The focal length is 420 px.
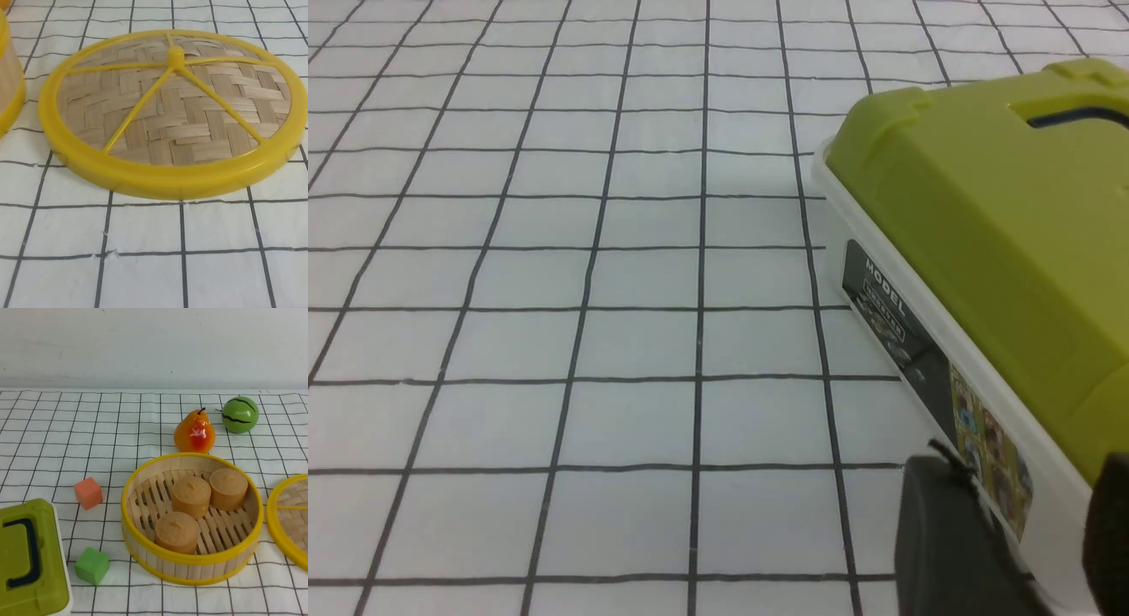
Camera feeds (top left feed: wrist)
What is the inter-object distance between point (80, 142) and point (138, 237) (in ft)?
0.284

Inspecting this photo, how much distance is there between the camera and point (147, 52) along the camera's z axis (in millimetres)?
379

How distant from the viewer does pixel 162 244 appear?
26.1cm

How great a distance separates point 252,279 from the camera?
0.784ft

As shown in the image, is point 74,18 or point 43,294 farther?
point 74,18

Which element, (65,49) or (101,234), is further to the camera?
(65,49)

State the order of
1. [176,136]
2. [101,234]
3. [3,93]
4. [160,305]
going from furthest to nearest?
[3,93], [176,136], [101,234], [160,305]

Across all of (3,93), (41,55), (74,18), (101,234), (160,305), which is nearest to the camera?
(160,305)

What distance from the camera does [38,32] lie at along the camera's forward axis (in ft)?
1.596

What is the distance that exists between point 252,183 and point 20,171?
0.169 metres

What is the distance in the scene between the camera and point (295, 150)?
31.6cm

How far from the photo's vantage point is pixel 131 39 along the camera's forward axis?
429 millimetres

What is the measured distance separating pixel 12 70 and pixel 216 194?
0.198 m

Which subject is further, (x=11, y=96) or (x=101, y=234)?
(x=11, y=96)

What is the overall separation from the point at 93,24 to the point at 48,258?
1.041ft

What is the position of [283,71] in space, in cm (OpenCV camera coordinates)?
(11.6, -7.4, 37.2)

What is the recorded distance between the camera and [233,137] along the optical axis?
30.0 cm

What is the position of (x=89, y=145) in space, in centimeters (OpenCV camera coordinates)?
(-4.6, -0.6, 30.6)

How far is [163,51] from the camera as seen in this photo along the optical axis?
376mm

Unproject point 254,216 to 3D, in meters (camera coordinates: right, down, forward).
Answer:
(0.067, 0.042, 0.273)

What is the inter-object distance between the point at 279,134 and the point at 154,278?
14.2cm

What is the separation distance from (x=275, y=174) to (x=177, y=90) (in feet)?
0.329

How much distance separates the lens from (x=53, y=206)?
290mm
